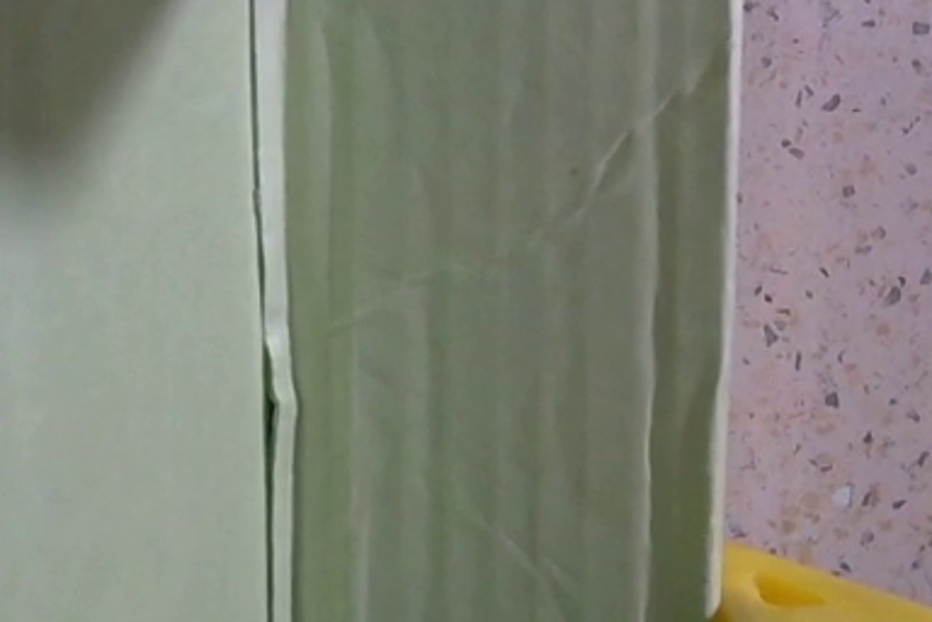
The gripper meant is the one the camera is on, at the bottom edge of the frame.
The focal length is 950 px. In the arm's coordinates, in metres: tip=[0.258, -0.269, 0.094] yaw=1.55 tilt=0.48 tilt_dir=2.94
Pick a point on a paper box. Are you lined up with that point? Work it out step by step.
Paper box: at (331, 10)
Where the gripper would land: (485, 593)
Gap right in the image ≈ -0.013 m
Gap up in the image ≈ 0.052 m
Image right, in the arm's axes = (cos(yaw), sin(yaw)) = (cos(1.55), sin(1.55)) = (0.021, 1.000)
Image up, in the arm's axes = (-sin(yaw), cos(yaw)) = (-1.000, 0.021)
Move = gap right × image right + gap up × image up = -0.013 × (0.021, 1.000) + 0.052 × (-1.000, 0.021) = (-0.052, -0.012) m
Target = tip + move = (0.258, -0.269) + (-0.052, -0.012) = (0.206, -0.281) m
Length of the move = √((-0.052)² + (-0.012)²) = 0.053 m
Lined up (within 0.02 m)? 0.053 ≥ 0.02, so no
